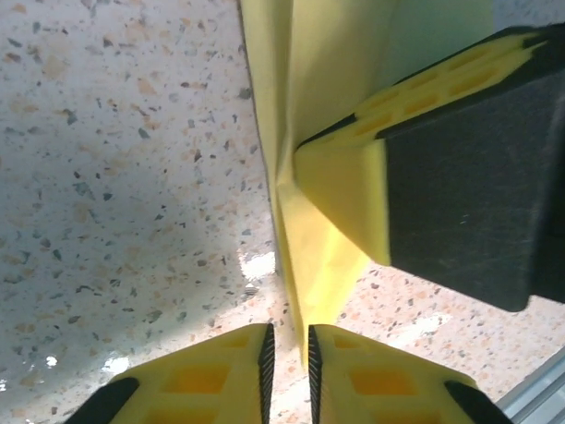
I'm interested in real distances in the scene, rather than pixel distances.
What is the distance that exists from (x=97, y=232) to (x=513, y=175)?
0.10 meters

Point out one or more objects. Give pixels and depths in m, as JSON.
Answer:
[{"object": "paper", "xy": [323, 80], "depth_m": 0.113}]

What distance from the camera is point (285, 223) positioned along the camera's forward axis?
118mm

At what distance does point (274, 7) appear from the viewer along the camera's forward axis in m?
0.10

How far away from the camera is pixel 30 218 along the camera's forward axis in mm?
89

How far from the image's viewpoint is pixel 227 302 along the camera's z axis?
116mm

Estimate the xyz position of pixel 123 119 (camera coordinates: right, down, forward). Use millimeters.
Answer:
(-41, -24, 93)

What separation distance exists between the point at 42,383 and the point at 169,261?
4.6cm

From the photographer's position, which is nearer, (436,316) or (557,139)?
(557,139)

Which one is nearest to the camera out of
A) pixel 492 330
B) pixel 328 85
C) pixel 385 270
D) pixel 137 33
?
pixel 137 33

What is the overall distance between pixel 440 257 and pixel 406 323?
0.08 m

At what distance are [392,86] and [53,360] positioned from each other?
128mm

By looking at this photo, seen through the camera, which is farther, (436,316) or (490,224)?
(436,316)

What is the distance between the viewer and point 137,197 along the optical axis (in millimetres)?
98

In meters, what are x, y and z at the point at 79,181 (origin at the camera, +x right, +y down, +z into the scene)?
(-0.052, -0.008, 0.092)

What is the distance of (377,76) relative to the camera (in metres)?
0.12

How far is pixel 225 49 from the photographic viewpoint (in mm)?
100

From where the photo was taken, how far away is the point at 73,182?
0.09 metres
